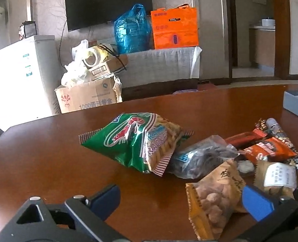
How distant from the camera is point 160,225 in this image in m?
0.193

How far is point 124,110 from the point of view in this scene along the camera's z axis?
52.7cm

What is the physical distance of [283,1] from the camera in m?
1.953

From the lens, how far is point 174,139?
11.33 inches

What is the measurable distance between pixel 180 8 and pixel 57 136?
1623 mm

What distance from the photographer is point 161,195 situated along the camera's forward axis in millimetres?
234

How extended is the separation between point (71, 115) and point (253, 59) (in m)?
3.687

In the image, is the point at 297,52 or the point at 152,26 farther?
the point at 297,52

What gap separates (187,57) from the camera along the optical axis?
5.870 feet

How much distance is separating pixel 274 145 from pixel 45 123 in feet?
1.872

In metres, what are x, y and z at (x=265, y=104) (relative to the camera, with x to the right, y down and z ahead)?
(0.295, -0.048, 0.446)

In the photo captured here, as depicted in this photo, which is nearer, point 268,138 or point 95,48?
point 268,138

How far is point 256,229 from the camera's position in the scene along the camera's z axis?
0.195ft

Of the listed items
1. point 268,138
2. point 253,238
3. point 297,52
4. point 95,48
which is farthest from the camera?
point 297,52

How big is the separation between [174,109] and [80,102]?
1.188m

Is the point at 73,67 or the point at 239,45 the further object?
the point at 239,45

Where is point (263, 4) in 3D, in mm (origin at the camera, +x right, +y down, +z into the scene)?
(2151, -2429, 2964)

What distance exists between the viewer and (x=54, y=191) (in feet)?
0.876

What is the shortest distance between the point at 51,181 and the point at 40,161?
8.8 cm

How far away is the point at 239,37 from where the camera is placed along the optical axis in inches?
128.61

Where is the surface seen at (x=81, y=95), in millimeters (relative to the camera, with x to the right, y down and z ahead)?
(-532, -200, 1479)

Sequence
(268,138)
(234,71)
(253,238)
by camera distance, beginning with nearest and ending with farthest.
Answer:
(253,238)
(268,138)
(234,71)

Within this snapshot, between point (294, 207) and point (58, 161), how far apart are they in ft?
1.204
